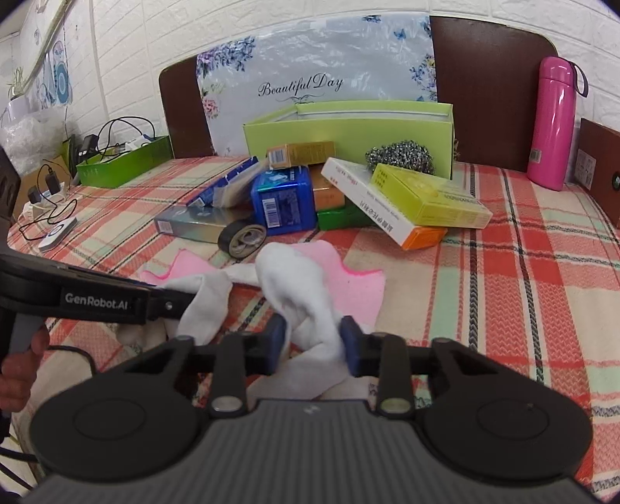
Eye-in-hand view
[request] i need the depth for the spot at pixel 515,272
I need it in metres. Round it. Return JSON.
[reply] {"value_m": 0.20}
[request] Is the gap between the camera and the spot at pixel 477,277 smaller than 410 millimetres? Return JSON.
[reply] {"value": true}
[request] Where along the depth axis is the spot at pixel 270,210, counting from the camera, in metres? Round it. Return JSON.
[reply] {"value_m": 0.27}
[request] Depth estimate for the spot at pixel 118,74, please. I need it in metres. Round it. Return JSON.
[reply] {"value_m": 0.64}
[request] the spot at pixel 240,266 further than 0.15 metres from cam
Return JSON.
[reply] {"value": true}
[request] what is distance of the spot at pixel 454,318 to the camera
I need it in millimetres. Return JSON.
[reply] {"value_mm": 179}
